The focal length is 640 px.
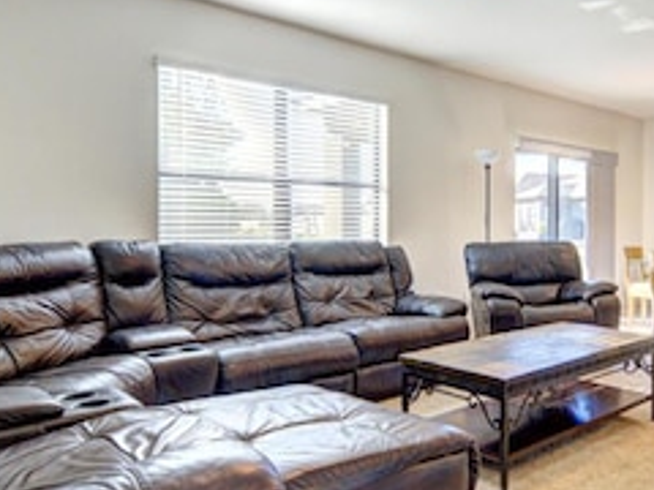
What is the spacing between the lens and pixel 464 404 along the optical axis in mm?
3753

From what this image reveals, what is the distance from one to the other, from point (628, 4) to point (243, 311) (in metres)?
3.11

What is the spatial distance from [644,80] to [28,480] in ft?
19.3

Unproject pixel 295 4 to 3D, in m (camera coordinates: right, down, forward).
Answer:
(-0.14, -1.59, 4.29)

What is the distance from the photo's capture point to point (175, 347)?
3.63 m

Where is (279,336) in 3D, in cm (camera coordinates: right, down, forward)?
(-20, 51, 394)

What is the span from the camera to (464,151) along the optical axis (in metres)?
5.90

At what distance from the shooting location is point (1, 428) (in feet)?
7.43

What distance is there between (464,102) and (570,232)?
2.46 m

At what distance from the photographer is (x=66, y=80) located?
161 inches

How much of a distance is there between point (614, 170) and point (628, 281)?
4.90ft

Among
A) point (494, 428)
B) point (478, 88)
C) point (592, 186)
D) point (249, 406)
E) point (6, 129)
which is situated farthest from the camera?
point (592, 186)

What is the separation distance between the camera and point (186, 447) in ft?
6.41

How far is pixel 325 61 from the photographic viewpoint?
4.99 m

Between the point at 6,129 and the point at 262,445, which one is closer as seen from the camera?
the point at 262,445

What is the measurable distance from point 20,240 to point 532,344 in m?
2.83

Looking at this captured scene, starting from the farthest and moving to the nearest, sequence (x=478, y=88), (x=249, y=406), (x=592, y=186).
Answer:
(x=592, y=186) → (x=478, y=88) → (x=249, y=406)

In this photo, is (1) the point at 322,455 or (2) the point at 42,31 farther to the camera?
(2) the point at 42,31

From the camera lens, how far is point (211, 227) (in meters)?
4.66

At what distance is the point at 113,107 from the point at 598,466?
3396 millimetres

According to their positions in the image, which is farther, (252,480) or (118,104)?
(118,104)

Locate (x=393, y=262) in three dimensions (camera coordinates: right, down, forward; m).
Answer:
(0.57, 0.12, 4.91)

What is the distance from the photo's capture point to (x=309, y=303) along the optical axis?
175 inches
